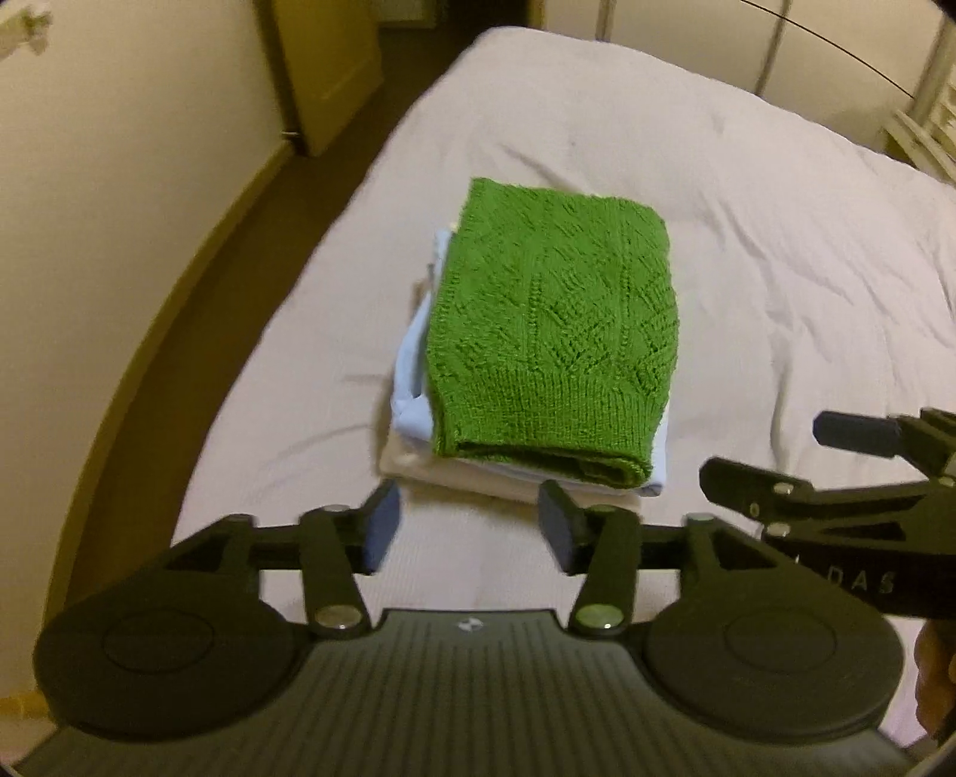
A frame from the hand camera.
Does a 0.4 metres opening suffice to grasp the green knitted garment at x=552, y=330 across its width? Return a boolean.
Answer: True
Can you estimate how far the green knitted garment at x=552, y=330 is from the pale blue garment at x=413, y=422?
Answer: 11.6 centimetres
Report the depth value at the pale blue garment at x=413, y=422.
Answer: 29.5 centimetres
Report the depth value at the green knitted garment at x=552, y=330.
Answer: 30.6 centimetres
